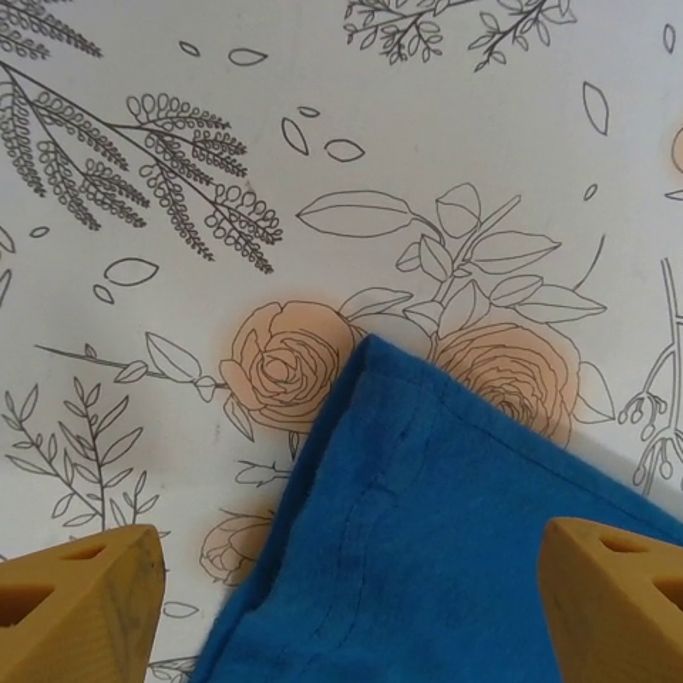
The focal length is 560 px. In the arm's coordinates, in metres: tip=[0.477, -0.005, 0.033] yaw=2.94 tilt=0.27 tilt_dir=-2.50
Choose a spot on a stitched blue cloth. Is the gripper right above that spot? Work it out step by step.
Stitched blue cloth: pixel (394, 572)
Where the gripper would land: (332, 491)
Offset right in the picture ≈ 0.012 m
Offset up in the picture ≈ -0.021 m
Picture right, in the arm's axes = (cos(yaw), sin(yaw)) = (cos(2.94), sin(2.94)) = (-0.980, 0.200)
Picture up, in the arm's axes = (-sin(yaw), cos(yaw)) = (-0.200, -0.980)
Move = offset right · picture right + offset up · picture up = 0.012 · (-0.980, 0.200) + (-0.021) · (-0.200, -0.980) = (-0.008, 0.023) m
Goal = tip + move = (0.477, -0.005) + (-0.008, 0.023) = (0.469, 0.018) m
Distance to move = √((-0.008)² + 0.023²) = 0.024 m
Lined up (within 0.02 m)? 0.024 ≥ 0.02, so no
